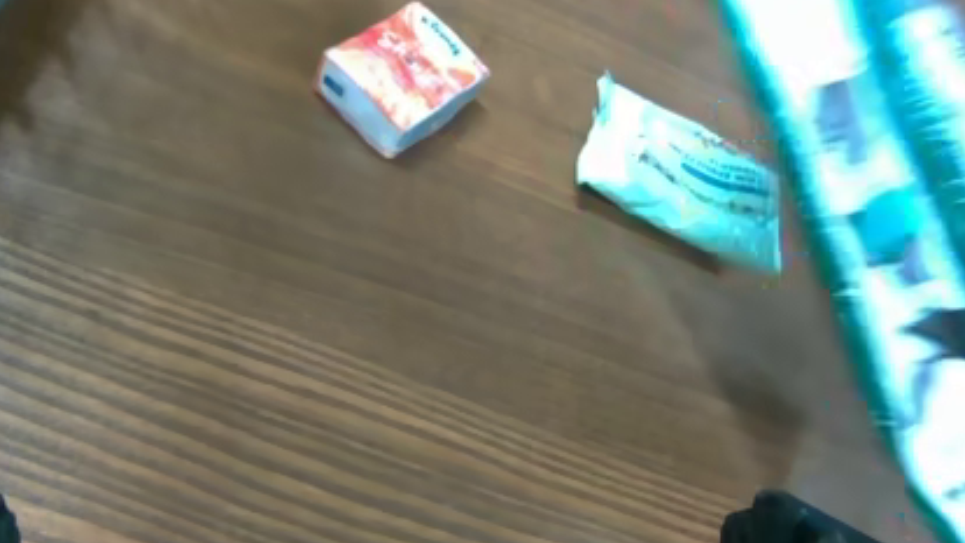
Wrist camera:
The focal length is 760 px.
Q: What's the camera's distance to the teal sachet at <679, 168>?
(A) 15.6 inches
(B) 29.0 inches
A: A
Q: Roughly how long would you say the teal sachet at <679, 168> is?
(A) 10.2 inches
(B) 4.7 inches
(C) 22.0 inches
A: B
